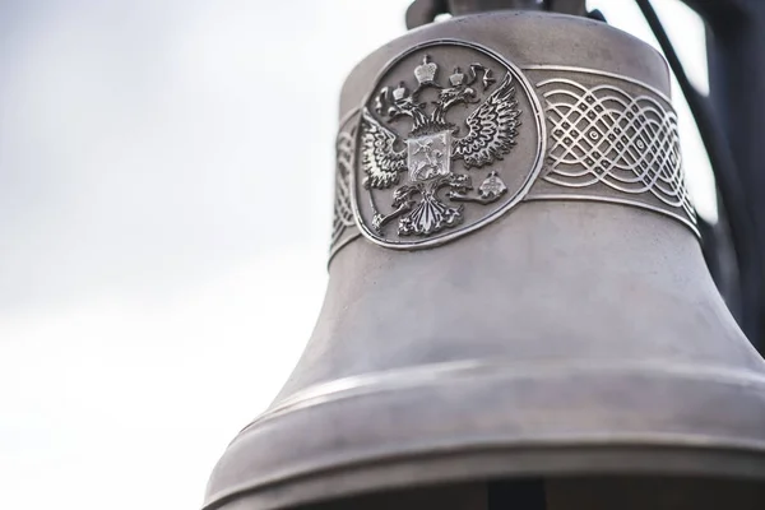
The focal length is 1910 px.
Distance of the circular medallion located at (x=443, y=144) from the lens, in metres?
It's roughly 1.161 metres from the lens.
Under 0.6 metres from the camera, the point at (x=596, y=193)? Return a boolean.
False
